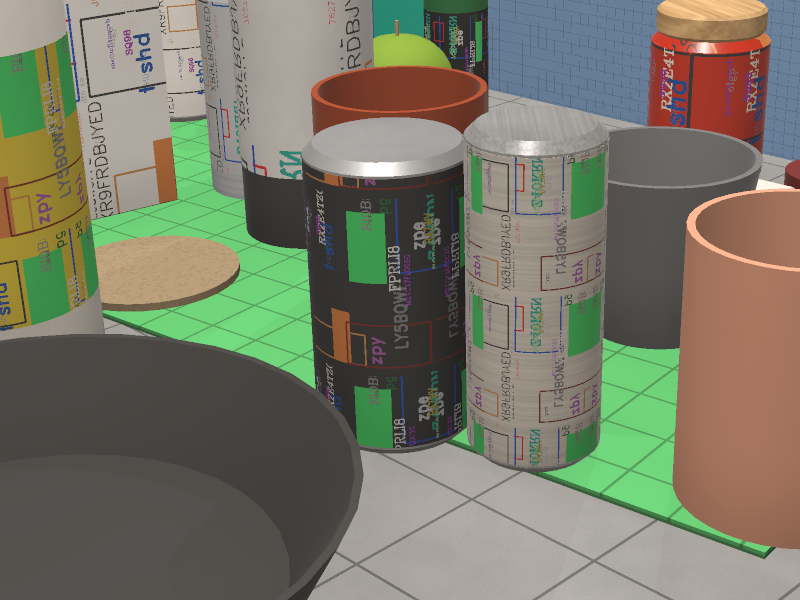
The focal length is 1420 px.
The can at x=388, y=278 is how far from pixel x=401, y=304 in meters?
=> 0.012 m.
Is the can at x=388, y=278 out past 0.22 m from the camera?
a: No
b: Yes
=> b
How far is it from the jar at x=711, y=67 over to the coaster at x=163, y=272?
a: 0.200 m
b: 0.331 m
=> b
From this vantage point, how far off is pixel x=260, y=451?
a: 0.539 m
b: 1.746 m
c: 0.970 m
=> a
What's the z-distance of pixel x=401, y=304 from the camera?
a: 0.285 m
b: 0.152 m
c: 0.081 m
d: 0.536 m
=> d
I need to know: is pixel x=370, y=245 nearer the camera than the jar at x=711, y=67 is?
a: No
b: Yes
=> b
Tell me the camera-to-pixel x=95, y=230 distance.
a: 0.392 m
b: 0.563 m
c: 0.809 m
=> c
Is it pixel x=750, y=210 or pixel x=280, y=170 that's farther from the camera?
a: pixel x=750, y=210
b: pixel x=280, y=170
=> b
